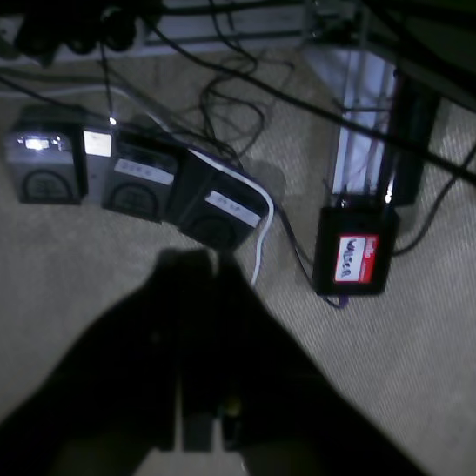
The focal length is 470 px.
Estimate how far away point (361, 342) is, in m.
0.806
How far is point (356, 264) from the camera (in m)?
0.639
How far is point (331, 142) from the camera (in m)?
0.604
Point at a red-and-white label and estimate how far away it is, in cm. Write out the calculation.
Location: (355, 255)
Opposite edges: (352, 283), (359, 234)
Size in pixels = √((359 − 352)² + (283 − 234)²) = 49 px
Real size ≈ 6.9 cm
Depth = focal length × real size / size in pixels = 470 × 6.9 / 49 = 66.2 cm
